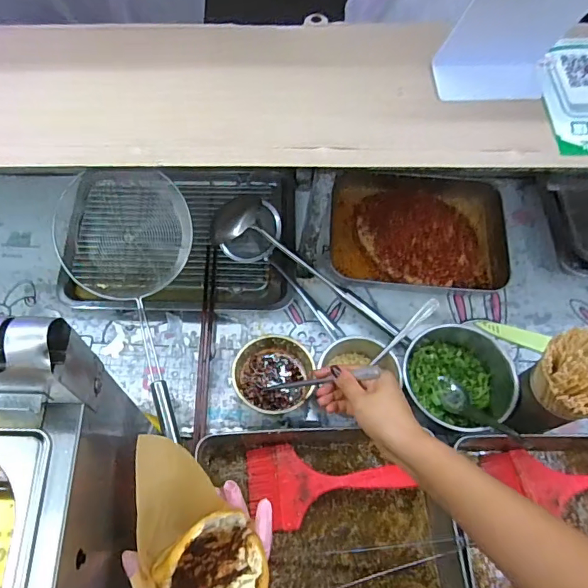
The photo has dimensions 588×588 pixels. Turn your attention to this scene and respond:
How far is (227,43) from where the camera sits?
602mm

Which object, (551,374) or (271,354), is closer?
(551,374)

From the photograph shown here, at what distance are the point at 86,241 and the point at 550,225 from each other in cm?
69.9

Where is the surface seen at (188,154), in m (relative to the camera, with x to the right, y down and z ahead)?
(-0.114, -0.145, 0.504)

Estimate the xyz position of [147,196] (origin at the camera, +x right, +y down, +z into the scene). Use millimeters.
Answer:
(-217, -140, 687)

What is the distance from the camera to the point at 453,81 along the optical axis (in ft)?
1.776

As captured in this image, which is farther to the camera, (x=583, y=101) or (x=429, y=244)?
(x=429, y=244)

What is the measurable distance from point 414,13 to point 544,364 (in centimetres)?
71.1

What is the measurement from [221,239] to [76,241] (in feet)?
0.720

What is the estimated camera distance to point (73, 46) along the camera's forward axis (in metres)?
0.596

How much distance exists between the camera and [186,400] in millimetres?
618

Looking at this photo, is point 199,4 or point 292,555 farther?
point 199,4

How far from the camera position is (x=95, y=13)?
1.956 feet

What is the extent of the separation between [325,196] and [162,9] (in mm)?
312

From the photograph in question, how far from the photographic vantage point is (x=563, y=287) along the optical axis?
749mm

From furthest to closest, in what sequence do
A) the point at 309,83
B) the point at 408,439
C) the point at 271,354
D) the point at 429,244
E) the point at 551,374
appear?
the point at 429,244, the point at 271,354, the point at 309,83, the point at 551,374, the point at 408,439

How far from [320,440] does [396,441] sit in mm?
156

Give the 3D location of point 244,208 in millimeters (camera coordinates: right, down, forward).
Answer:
(-77, -122, 699)

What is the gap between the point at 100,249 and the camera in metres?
0.696

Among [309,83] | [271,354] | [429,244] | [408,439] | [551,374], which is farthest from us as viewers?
[429,244]

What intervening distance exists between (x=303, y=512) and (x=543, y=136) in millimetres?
486

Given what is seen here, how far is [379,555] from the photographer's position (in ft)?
1.781

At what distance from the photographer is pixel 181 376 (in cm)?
63.7
